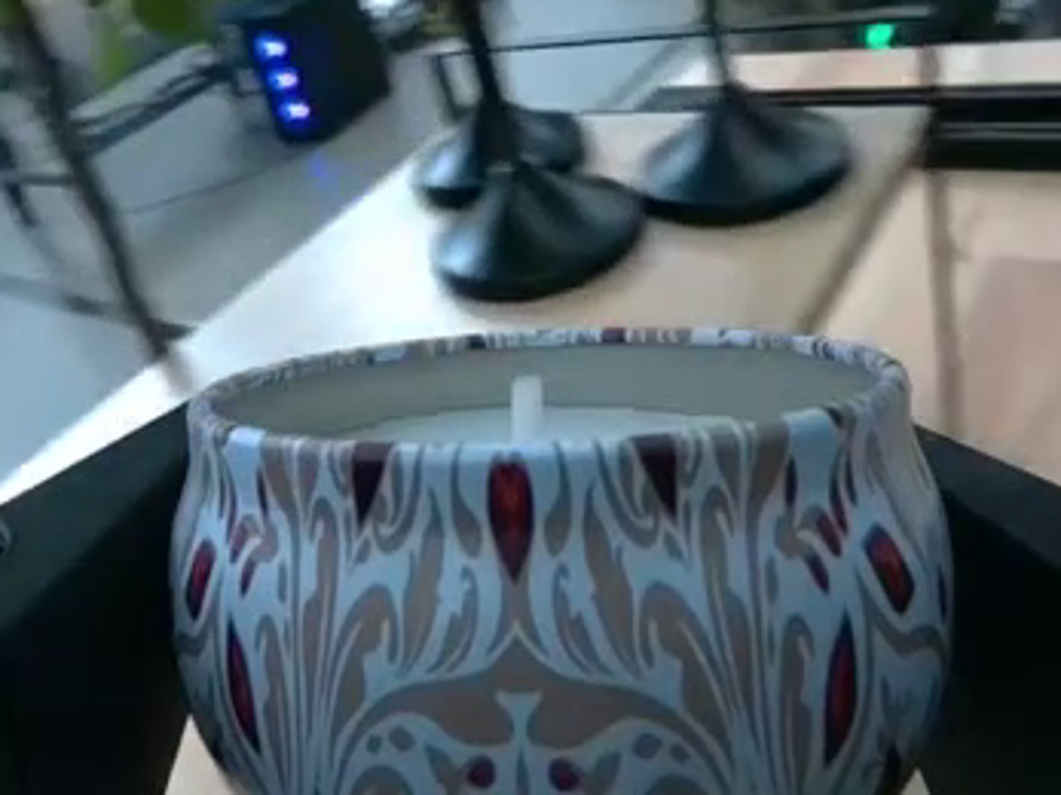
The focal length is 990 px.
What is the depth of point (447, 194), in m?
0.368
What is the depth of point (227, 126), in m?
4.273
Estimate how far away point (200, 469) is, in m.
0.078
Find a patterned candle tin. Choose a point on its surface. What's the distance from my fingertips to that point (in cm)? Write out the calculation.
Where the fingertips would meet: at (536, 463), depth ≈ 11.0 cm
Patterned candle tin: at (561, 573), depth ≈ 6.2 cm
Ahead = object depth - fingertip depth = 6.2 - 11.0 = -4.8 cm
Right of the fingertips ≈ -0.3 cm
Down from the fingertips ≈ -0.1 cm
Straight-line distance = √(ahead² + right² + down²) = √((-4.8)² + (-0.3)² + (-0.1)²) = 4.8 cm
